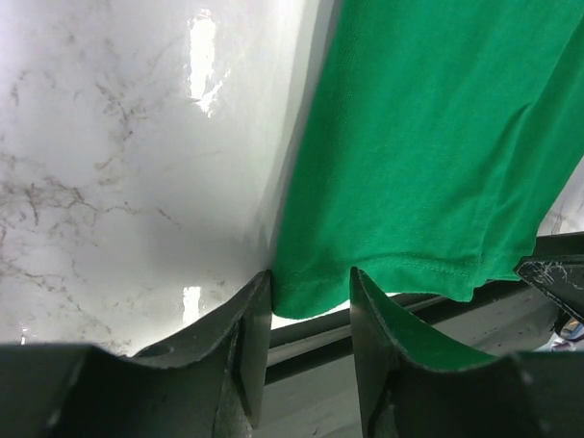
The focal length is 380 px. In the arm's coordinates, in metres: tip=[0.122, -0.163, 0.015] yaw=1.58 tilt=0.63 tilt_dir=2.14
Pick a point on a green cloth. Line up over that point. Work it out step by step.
Green cloth: at (458, 111)
Spot straight below the gripper: (305, 275)
Gap right in the image ≈ 0.078 m
Gap up in the image ≈ 0.054 m
Image right, in the arm's axes = (cos(yaw), sin(yaw)) = (cos(1.58), sin(1.58)) = (-0.009, 1.000)
Image up, in the arm's axes = (-sin(yaw), cos(yaw)) = (-1.000, -0.009)
Move = gap right · image right + gap up · image up = 0.078 · (-0.009, 1.000) + 0.054 · (-1.000, -0.009) = (-0.055, 0.078) m
Target = tip + move = (0.122, -0.163) + (-0.055, 0.078) = (0.067, -0.085) m
Length of the move = √((-0.055)² + 0.078²) = 0.095 m
Already lined up (within 0.02 m)? 0.095 ≥ 0.02, so no
